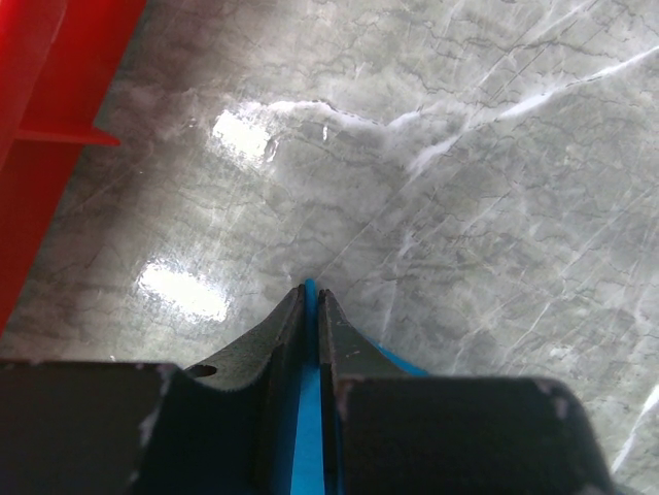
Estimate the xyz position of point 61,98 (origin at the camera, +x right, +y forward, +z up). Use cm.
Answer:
(-6.9, 10.3, 3.9)

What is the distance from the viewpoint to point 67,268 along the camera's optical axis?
146 millimetres

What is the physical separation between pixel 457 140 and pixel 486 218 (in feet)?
0.101

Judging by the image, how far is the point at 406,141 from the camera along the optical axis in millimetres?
144

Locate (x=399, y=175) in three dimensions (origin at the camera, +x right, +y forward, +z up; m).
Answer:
(0.026, 0.146, 0.027)

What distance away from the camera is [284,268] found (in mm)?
151

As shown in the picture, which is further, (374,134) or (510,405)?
(374,134)

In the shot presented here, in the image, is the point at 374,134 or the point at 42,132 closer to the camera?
the point at 42,132

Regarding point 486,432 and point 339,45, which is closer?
point 486,432

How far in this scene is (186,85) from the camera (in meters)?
0.136

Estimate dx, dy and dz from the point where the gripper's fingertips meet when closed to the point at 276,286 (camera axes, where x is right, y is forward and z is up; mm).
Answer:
(-13, 2, 4)

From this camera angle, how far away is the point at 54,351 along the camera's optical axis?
0.152 metres

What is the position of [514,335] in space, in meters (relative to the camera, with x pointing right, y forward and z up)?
(0.075, 0.162, -0.034)

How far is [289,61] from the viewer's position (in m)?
0.136

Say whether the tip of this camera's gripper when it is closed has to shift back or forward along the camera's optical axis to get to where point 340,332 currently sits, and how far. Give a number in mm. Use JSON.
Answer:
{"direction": "back", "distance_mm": 49}

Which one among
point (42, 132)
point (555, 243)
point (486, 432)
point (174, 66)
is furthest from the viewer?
point (555, 243)

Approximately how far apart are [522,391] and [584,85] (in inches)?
5.97

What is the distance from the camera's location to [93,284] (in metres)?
0.147

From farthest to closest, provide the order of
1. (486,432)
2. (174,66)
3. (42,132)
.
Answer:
(174,66) → (42,132) → (486,432)

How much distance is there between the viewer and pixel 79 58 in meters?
0.102

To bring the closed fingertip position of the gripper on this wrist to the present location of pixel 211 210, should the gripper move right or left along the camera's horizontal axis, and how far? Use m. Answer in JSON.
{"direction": "left", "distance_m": 0.036}

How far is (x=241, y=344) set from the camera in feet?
0.298

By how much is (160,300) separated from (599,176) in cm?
17.2

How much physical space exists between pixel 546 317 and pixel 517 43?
10.4 cm

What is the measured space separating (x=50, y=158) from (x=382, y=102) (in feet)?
0.345

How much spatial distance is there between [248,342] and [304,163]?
73mm

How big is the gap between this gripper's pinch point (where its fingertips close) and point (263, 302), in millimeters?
19
